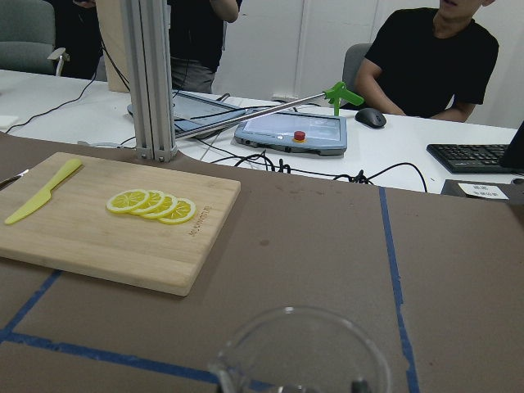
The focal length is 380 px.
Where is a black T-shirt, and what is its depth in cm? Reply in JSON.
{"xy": [428, 69], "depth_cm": 146.9}
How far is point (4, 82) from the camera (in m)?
1.324
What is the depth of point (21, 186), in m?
0.557
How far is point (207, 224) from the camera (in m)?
0.508
